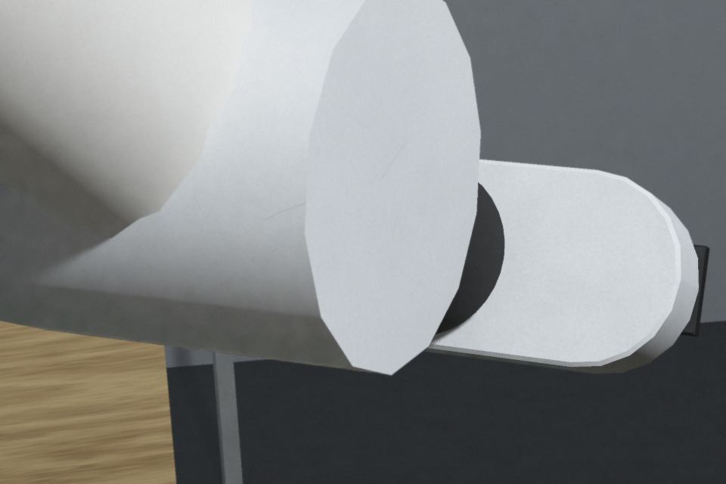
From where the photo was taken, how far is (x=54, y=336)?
894 mm

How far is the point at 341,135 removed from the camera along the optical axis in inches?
12.43

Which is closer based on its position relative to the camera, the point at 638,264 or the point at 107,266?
the point at 107,266

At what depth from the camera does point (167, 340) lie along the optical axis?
344mm

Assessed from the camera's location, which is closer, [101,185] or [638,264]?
[101,185]

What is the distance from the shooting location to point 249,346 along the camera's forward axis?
334mm

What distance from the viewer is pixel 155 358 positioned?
35.77 inches

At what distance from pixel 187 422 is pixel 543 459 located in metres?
0.75

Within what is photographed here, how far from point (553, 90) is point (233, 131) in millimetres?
3719

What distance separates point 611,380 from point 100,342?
9.977 ft

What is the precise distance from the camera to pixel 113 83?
0.30 metres

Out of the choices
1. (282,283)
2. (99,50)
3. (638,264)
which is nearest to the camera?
(99,50)

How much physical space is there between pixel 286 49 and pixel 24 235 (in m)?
0.06

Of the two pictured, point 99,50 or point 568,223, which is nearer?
point 99,50

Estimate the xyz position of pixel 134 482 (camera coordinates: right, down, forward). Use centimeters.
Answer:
(-11.4, 12.0, 92.3)

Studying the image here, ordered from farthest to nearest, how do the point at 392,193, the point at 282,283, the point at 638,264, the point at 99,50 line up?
the point at 638,264 → the point at 392,193 → the point at 282,283 → the point at 99,50

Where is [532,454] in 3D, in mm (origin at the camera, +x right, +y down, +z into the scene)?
(321, 402, 3507)

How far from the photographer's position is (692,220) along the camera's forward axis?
13.473ft

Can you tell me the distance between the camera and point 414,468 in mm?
3475

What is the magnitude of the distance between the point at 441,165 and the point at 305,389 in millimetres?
3566

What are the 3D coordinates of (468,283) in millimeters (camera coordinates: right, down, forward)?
(25, 10, 440)

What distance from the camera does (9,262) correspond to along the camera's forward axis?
1.122 ft

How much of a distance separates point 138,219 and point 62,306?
3.4 centimetres
